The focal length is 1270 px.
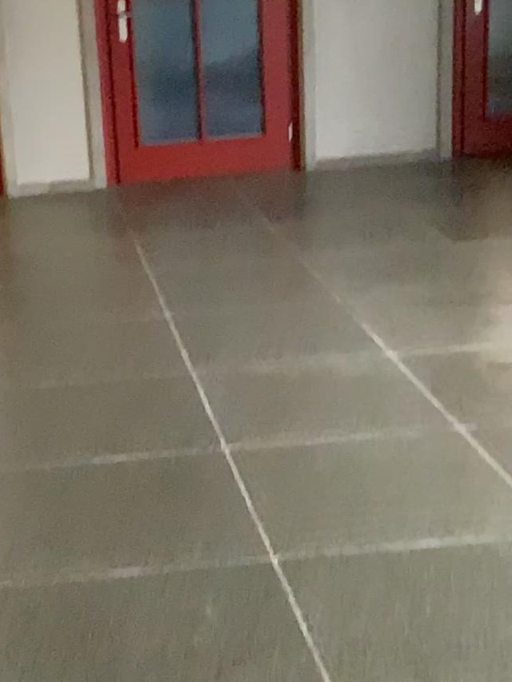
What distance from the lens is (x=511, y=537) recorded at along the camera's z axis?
315 centimetres

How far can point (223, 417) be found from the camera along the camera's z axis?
390cm

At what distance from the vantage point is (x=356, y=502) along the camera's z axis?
3340mm

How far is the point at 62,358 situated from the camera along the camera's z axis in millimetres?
4453

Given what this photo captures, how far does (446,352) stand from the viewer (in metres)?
4.45

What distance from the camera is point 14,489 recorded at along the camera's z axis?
11.2 feet

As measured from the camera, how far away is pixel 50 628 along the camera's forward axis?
9.04ft

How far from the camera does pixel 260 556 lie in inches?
121

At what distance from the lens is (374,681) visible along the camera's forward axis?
2.56m
